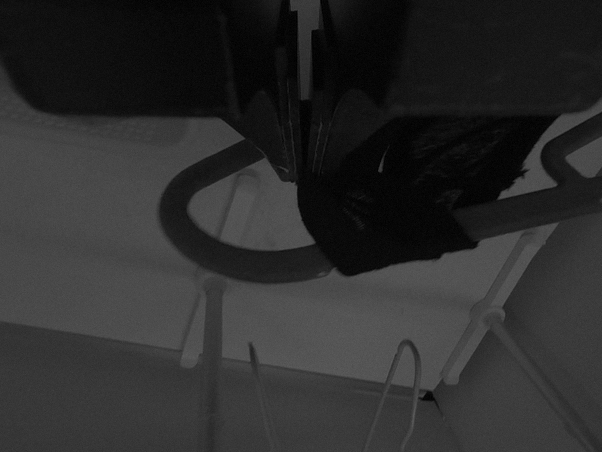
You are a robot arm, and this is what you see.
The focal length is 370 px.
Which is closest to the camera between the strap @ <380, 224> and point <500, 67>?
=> Point <500, 67> is nearer the lens.
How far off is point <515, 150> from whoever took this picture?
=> Looks like 5.2 inches.
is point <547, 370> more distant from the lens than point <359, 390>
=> No
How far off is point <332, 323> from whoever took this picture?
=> Depth: 27.1 inches.
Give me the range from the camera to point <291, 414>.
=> The depth is 27.2 inches.
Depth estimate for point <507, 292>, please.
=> Around 27.4 inches.
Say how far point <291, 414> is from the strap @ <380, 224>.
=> My estimate is 26.5 inches.
